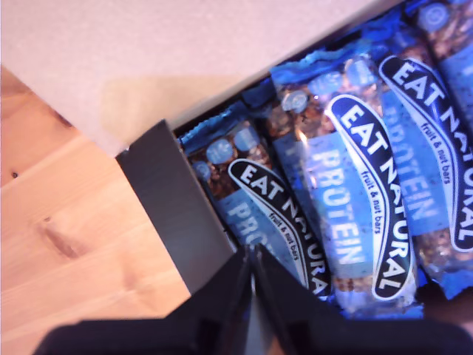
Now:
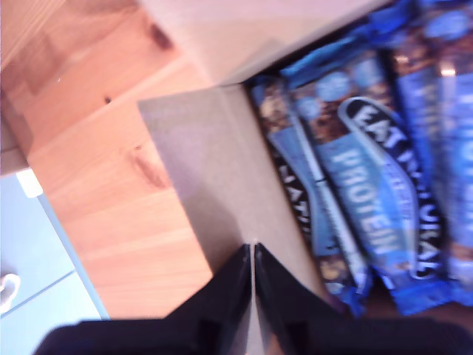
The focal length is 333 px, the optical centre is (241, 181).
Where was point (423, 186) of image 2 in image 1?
[304, 229]
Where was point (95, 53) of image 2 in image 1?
[0, 128]
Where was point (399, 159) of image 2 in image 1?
[282, 208]
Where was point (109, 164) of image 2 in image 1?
[17, 240]
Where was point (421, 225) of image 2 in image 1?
[310, 263]
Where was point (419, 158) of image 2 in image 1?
[299, 205]
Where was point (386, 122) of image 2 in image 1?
[267, 178]
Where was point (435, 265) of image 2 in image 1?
[328, 297]
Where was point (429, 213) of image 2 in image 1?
[312, 252]
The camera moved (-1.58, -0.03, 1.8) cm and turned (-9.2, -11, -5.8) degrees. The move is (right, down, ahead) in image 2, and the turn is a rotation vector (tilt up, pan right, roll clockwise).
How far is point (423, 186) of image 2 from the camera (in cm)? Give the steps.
In image 1: (304, 229)
Lens distortion: small
With the camera's turn undone = (304, 229) rotated by (9.2, 11, 5.8) degrees = (370, 186)
Disparity in x = 370 - 423 = -53 px
Pixels from centre = 370 - 241 = 129 px
Depth = (focal length · move right - pixels from centre · move ahead) / disparity = (333 · (-1.58) - 129 · 1.8) / (-53) = (-526.14 - 232.2) / (-53) = -758.34 / (-53) = 14.3 cm
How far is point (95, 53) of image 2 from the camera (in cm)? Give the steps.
In image 1: (0, 128)
Lens distortion: small
With the camera's turn undone = (0, 128) rotated by (9.2, 11, 5.8) degrees = (87, 60)
Disparity in x = 87 - 95 = -8 px, too small to triangulate
Depth by eye ≈ 31.3 cm
